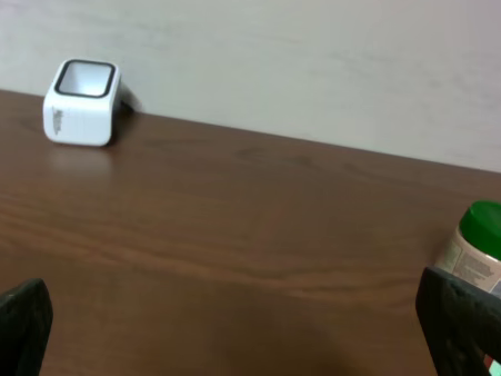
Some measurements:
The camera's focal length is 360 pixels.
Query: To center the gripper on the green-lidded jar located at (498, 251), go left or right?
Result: Confirmed: right.
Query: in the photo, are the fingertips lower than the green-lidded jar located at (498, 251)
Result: Yes.
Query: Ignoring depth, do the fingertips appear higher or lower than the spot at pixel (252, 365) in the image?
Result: The fingertips are higher in the image.
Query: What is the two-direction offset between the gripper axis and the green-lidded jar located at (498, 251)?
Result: Move the gripper 9.0 in right and 4.5 in down.
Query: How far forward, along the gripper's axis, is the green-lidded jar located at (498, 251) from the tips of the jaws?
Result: 7.0 in forward.
